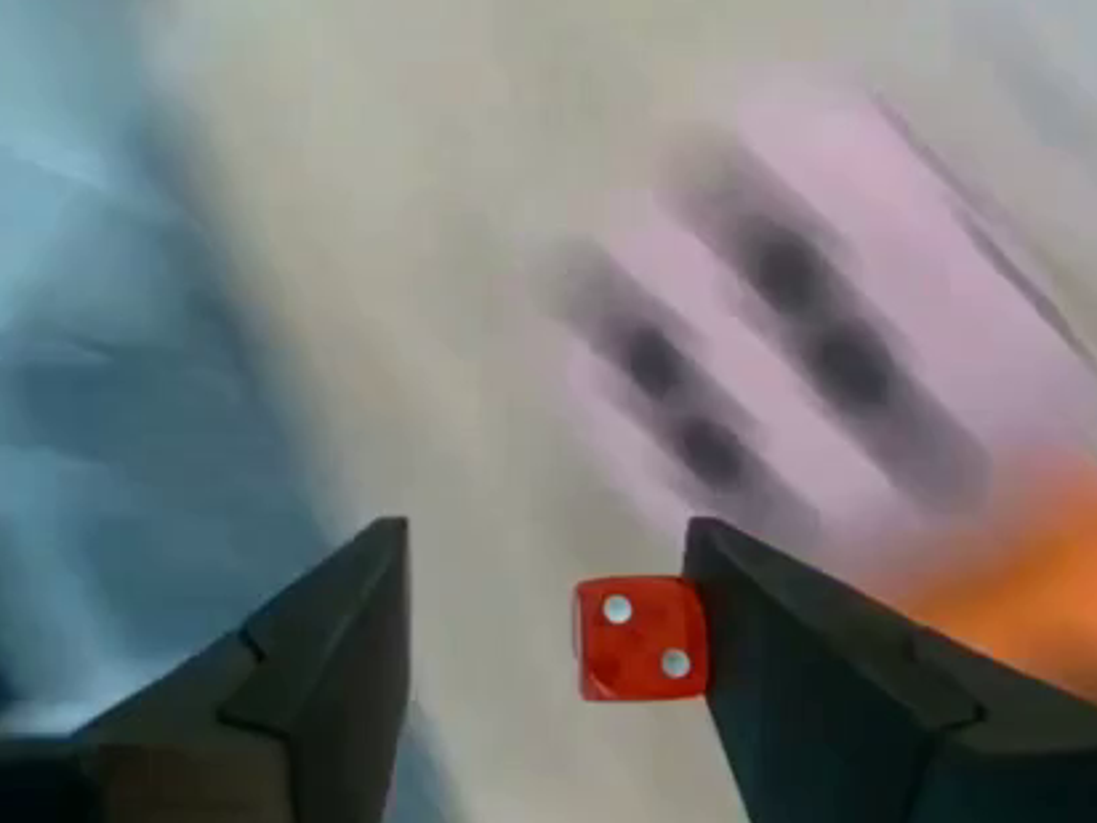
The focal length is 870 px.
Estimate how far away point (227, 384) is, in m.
0.301
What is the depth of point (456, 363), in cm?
26.6
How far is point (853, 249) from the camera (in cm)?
21.9
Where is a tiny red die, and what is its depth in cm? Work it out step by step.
Position in the image: (643, 640)
Endpoints: (576, 639), (706, 639)
Size in the image = 706 − 576 = 130 px
Physical size ≈ 1.5 cm
Distance from the camera = focal length × physical size ÷ size in the image = 870 × 1.5 ÷ 130 = 10.0 cm
